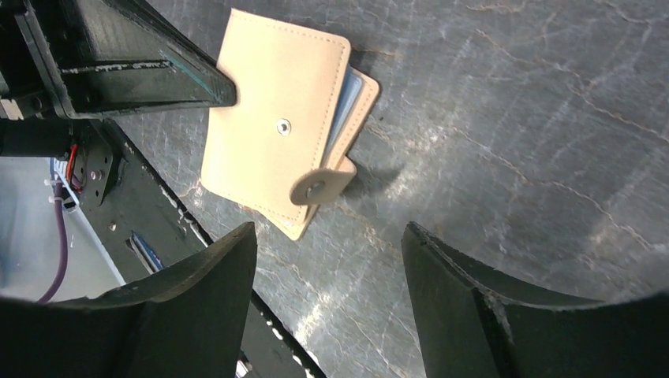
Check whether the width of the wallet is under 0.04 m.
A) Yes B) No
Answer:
B
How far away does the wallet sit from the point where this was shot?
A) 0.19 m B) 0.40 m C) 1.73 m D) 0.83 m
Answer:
A
